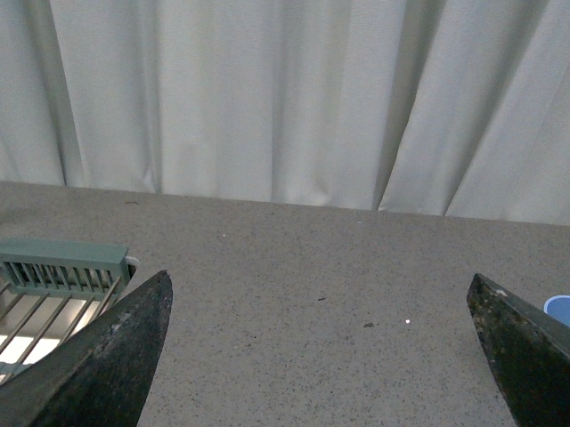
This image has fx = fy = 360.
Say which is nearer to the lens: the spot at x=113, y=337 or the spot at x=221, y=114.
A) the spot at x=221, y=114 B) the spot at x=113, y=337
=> B) the spot at x=113, y=337
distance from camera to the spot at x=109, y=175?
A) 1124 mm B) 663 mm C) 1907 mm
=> B) 663 mm
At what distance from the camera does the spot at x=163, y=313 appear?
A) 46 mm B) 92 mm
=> B) 92 mm
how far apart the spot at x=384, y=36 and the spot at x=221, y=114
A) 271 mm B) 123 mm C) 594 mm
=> A) 271 mm
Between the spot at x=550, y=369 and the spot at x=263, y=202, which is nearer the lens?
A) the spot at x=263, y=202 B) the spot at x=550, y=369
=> B) the spot at x=550, y=369
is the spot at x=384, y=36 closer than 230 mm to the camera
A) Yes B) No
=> B) No
